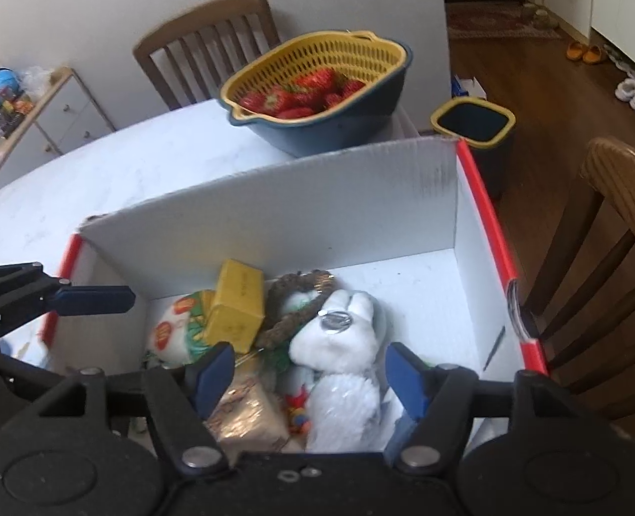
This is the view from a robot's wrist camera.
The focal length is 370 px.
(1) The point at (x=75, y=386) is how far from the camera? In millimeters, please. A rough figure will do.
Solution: Roughly 74 millimetres.
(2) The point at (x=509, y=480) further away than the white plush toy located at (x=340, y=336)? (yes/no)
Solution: no
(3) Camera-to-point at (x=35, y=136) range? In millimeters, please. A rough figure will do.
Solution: Maybe 873 millimetres.
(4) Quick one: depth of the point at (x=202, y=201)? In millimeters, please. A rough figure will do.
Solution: It's roughly 232 millimetres from the lens.
